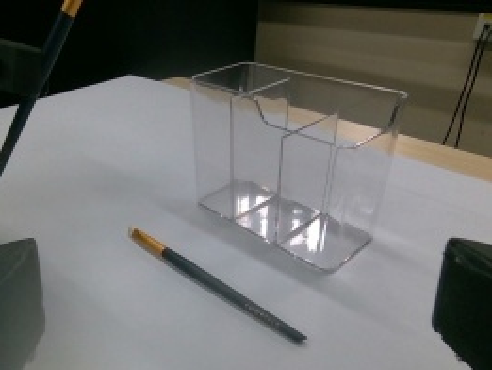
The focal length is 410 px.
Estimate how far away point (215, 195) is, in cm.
30.9
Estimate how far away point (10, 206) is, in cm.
34.4
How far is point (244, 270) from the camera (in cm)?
26.4
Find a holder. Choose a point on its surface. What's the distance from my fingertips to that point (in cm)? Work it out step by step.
Where the fingertips would meet: at (231, 249), depth ≈ 11.2 cm
Holder: at (295, 161), depth ≈ 23.7 cm
Forward = object depth - fingertip depth = 23.7 - 11.2 = 12.5 cm
Right of the fingertips ≈ 4.7 cm
Down from the fingertips ≈ -4.4 cm
Distance = sqrt(forward^2 + right^2 + down^2) = sqrt(12.5^2 + 4.7^2 + (-4.4)^2) = 14.1 cm
